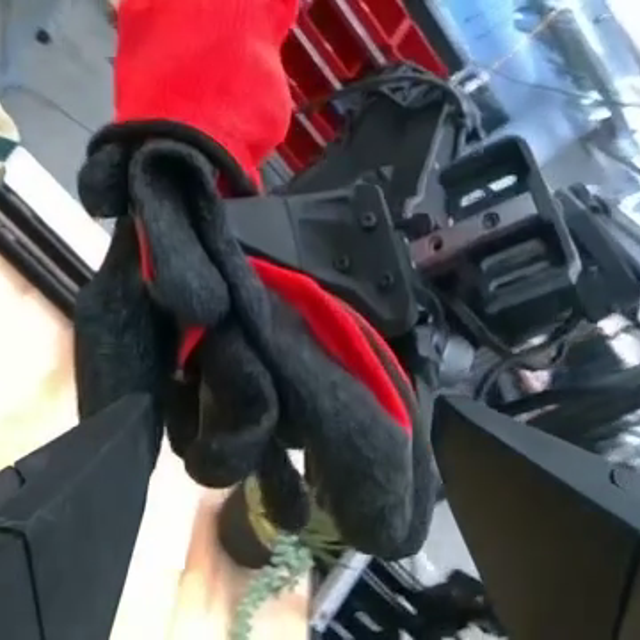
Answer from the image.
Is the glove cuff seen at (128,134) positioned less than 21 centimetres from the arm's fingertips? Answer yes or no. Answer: Yes
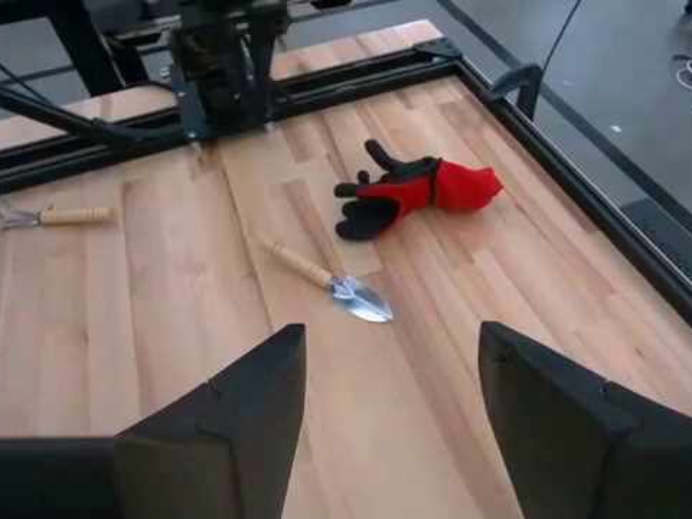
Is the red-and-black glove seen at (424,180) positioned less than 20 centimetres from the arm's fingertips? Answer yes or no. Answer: No
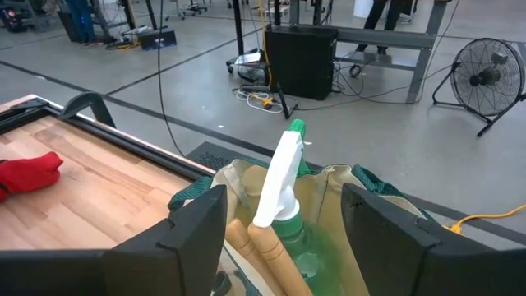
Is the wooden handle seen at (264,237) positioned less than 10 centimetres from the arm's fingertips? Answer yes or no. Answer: Yes
